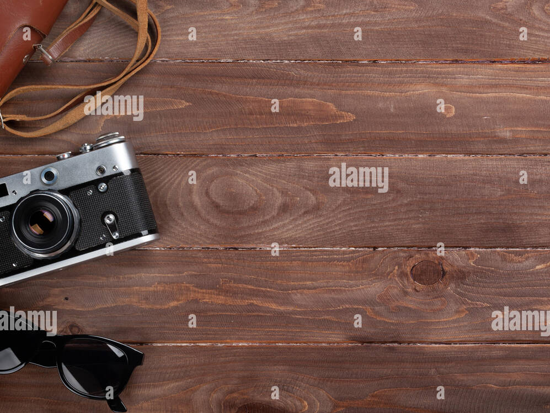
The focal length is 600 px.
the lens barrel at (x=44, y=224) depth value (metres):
0.432
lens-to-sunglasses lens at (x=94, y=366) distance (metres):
0.448
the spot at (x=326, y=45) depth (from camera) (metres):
0.459
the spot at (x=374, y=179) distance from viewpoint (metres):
0.460
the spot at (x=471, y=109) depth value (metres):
0.459
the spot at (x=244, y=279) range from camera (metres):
0.459
